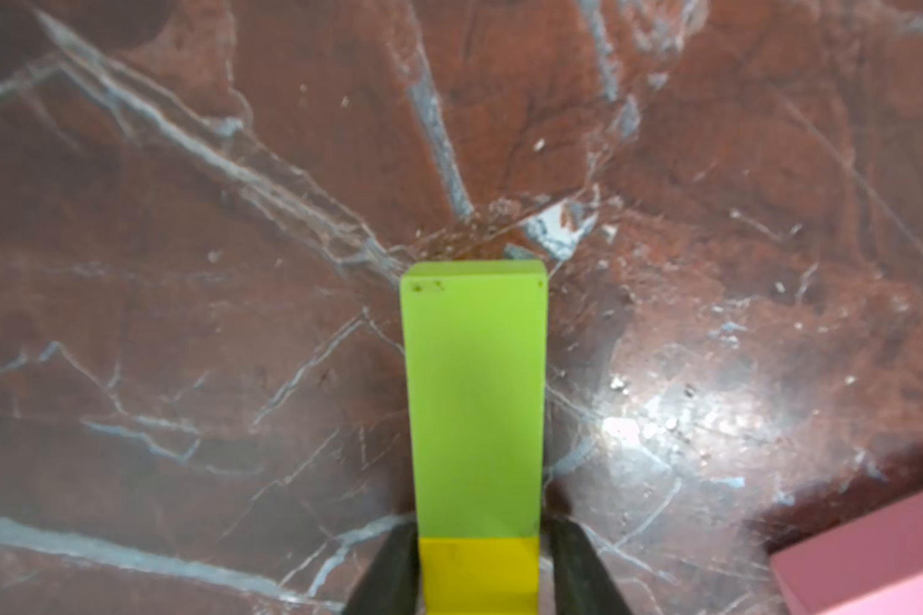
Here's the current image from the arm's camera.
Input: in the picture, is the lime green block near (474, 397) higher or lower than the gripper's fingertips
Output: higher
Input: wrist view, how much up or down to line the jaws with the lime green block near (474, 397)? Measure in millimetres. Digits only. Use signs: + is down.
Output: -43
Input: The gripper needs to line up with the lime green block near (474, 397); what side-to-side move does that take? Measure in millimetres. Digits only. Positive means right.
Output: -2
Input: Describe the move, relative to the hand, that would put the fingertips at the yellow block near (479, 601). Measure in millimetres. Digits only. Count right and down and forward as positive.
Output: [-2, 1, -11]
